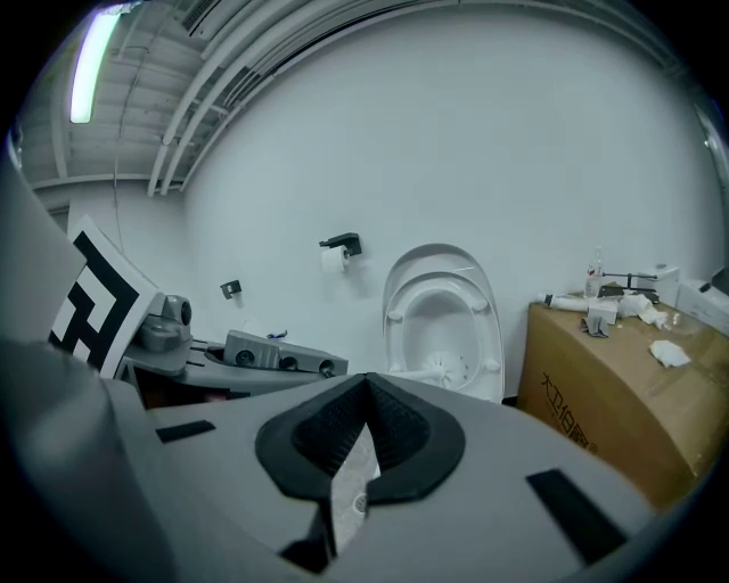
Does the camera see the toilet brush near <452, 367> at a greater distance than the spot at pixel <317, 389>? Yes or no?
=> yes
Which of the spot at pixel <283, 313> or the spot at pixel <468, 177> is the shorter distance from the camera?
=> the spot at pixel <468, 177>
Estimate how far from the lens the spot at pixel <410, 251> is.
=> approx. 53.3 cm
